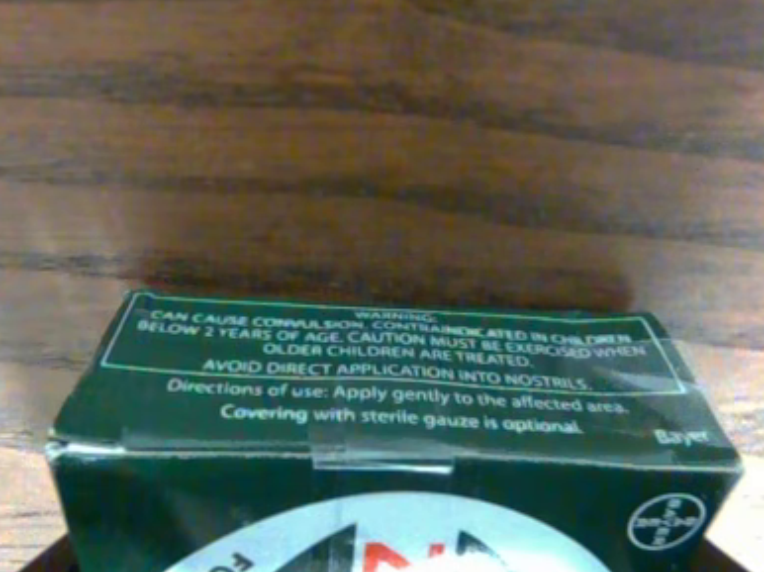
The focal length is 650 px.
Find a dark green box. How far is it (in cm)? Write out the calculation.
Location: (384, 426)
Edge pixels: (50, 467), (741, 467)
Size in pixels = 741 - 50 = 691 px
True size ~ 6.3 cm
Distance = focal length * true size / size in pixels = 650 * 6.3 / 691 = 5.9 cm
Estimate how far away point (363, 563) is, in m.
0.06
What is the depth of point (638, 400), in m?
0.07
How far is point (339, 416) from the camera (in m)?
0.06
